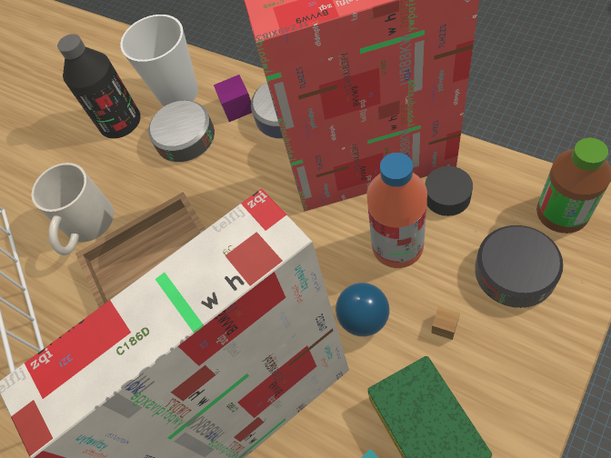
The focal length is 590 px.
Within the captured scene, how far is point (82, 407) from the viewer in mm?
336

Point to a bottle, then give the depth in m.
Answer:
(397, 212), 0.569 m

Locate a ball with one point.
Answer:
[362,309]

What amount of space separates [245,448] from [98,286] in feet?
0.89

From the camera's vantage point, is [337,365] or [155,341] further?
[337,365]

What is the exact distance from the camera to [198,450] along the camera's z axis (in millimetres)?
491

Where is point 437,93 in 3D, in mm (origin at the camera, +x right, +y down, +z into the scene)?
(134, -137, 596)

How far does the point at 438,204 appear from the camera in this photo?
677mm

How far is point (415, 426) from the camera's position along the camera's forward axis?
54.6cm

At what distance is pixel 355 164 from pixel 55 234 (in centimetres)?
36.1

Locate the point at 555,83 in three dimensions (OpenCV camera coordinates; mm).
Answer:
(811, -474, 1925)

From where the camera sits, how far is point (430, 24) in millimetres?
516

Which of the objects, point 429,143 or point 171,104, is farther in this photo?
point 171,104

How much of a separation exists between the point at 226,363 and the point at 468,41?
364 mm

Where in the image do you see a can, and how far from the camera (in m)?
[181, 131], 0.772 m

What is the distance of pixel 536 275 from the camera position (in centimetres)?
60.6

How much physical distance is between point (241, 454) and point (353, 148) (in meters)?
0.34

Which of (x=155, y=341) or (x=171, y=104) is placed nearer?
(x=155, y=341)

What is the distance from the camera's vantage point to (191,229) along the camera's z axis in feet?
2.40

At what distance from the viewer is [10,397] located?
345mm
